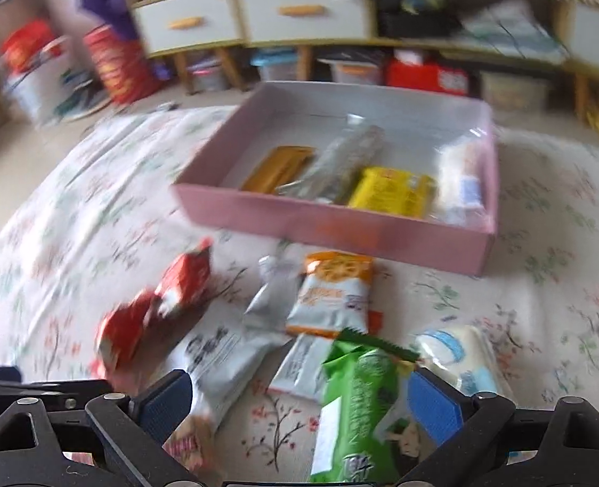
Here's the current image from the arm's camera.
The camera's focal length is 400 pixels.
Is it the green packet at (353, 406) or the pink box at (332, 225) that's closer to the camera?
green packet
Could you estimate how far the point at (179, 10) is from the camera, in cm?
102.2
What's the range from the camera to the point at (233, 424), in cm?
21.0
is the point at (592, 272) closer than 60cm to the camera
yes
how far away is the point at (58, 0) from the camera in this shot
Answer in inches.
51.3
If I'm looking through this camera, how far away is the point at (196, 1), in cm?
98.9
